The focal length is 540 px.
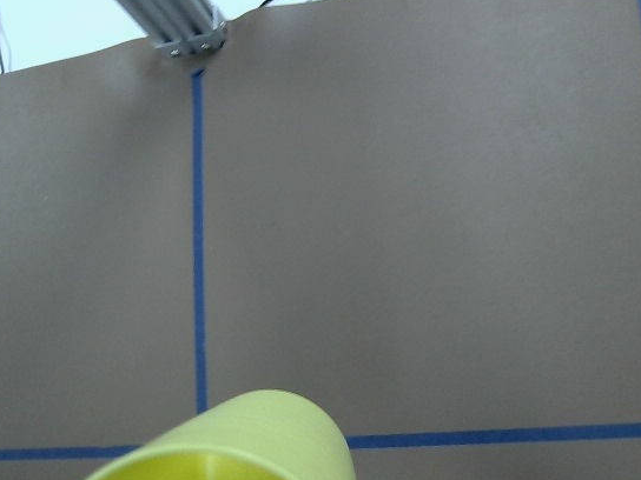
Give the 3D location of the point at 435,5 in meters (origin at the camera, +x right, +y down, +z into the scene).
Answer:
(0.104, -0.212, 0.490)

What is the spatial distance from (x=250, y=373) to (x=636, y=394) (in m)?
0.296

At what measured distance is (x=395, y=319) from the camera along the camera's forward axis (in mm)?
445

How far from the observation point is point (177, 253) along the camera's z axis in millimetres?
503

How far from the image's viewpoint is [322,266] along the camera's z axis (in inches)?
18.44

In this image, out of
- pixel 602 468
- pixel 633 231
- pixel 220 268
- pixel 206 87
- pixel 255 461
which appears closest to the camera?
pixel 255 461

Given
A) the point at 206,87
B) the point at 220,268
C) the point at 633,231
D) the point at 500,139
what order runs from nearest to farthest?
the point at 633,231 < the point at 500,139 < the point at 220,268 < the point at 206,87

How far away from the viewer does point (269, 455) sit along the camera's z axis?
121 millimetres

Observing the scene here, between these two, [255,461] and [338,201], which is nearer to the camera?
[255,461]

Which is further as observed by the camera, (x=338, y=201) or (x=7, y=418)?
(x=7, y=418)

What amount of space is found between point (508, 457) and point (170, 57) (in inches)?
18.64

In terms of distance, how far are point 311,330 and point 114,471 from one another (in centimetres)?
32.9

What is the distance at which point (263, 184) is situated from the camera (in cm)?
49.6

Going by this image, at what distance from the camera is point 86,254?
1.719ft

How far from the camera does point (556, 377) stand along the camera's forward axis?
1.345ft

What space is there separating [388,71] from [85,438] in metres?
0.428

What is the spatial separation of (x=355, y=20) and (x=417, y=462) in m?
0.389

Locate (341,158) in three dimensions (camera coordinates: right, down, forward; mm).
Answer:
(18, -73, 483)

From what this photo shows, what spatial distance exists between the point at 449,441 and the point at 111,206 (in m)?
0.373

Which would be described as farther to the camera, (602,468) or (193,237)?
(193,237)

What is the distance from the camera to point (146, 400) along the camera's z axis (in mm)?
480

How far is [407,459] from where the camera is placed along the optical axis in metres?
0.423

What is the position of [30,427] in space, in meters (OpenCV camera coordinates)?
(-0.270, 0.175, 0.501)
